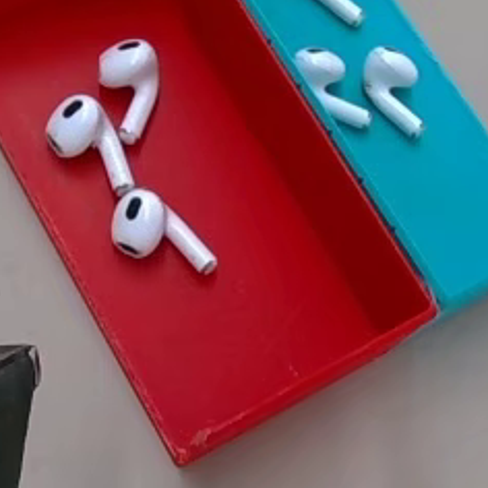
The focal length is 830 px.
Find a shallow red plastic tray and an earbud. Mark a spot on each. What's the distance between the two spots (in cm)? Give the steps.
Shallow red plastic tray: pixel (313, 292), depth: about 23.2 cm
Earbud: pixel (143, 220), depth: about 21.6 cm
Offset across the image: about 4.9 cm
Depth offset = 23.2 - 21.6 = 1.6 cm
Straight-line distance = sqrt(offset across the image^2 + depth offset^2) = sqrt(4.9^2 + 1.6^2) = 5.2 cm
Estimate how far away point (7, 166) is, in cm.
23.0
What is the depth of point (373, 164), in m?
0.253
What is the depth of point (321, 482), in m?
0.217
